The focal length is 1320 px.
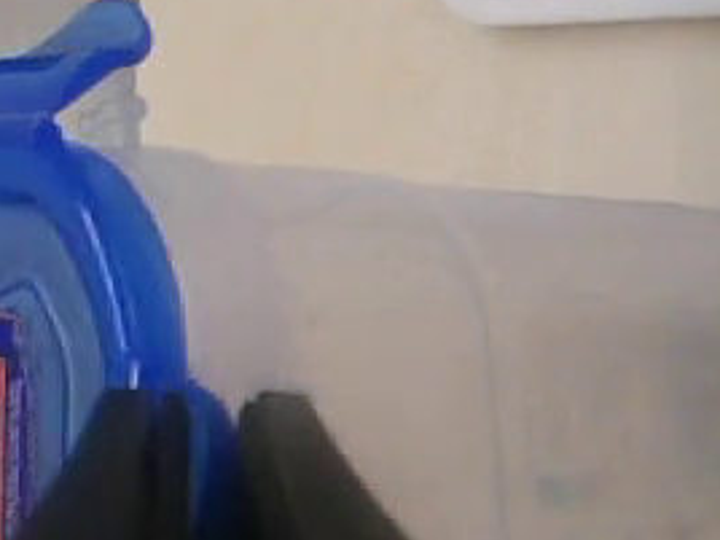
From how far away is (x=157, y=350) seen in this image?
0.121 meters

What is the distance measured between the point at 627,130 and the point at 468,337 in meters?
0.176

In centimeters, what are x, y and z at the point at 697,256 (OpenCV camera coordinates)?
(4.9, -0.2, 20.0)

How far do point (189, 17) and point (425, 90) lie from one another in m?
0.168

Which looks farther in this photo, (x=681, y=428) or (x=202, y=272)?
(x=681, y=428)

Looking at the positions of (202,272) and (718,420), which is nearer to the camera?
(202,272)

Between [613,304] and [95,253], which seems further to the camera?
[613,304]

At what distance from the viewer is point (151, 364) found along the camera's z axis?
4.73 inches

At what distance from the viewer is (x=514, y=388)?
16.6 centimetres

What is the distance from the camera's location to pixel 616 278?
0.185 meters

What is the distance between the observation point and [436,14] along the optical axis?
1.282 ft

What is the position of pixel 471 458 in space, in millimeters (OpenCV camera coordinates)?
(13, 22, 160)

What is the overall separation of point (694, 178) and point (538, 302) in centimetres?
14.8

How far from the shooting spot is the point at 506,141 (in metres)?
0.367

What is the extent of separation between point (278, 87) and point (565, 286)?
30.8 centimetres

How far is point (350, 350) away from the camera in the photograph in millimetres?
150

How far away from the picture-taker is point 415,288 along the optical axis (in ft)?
0.525

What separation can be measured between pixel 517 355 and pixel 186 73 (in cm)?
38.9

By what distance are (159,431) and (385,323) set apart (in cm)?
5.1

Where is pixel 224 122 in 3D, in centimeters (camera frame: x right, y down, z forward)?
(-5.3, -5.7, 50.9)

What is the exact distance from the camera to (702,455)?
18.6cm
